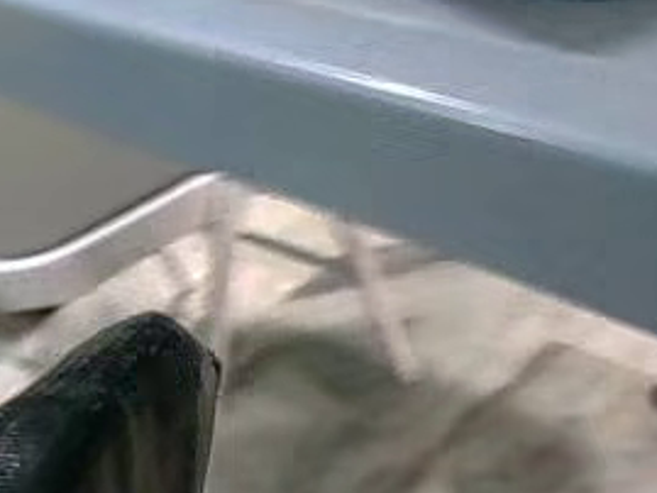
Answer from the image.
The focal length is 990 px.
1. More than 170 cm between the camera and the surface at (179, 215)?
No.
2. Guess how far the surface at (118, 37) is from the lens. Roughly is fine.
28 cm.
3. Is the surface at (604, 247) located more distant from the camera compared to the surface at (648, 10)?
No.
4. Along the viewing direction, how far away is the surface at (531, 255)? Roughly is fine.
21 cm.
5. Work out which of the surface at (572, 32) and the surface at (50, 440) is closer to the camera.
The surface at (50, 440).
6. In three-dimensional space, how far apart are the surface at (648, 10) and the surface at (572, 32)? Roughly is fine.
2 cm.
